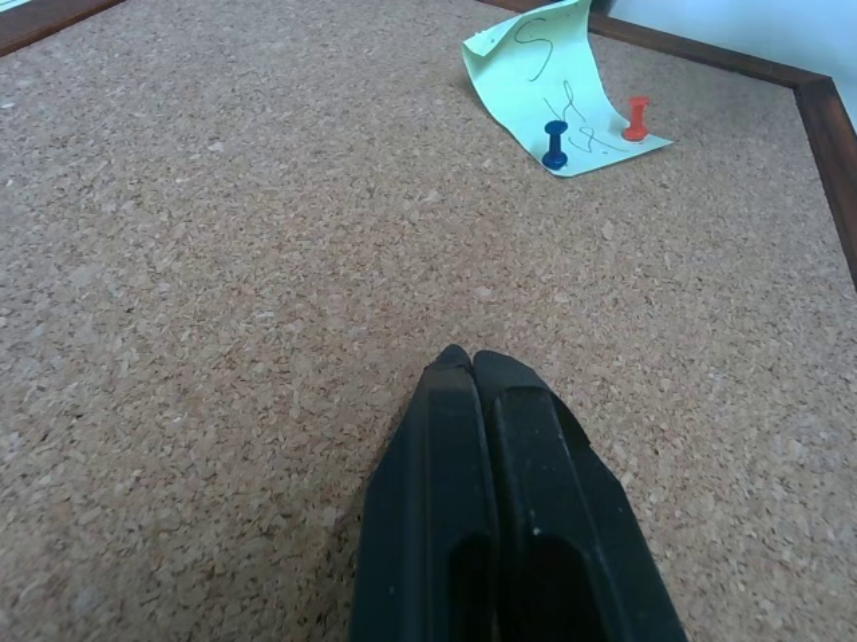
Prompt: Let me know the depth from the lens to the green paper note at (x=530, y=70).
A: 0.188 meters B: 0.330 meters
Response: A

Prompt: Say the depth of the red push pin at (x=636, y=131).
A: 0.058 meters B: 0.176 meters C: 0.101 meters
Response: B

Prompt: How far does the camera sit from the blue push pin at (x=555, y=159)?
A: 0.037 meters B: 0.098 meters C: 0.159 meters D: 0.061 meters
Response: C

